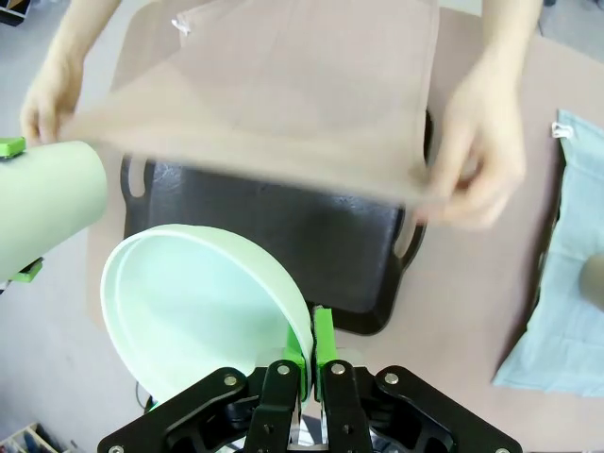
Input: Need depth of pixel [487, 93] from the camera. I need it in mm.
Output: around 200 mm
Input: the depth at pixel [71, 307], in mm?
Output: around 1709 mm
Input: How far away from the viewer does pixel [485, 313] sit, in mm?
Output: around 385 mm
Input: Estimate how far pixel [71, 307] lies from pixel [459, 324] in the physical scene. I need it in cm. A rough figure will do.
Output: around 210 cm
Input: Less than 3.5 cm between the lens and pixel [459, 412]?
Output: no
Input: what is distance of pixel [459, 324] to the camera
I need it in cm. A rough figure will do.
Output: around 39 cm
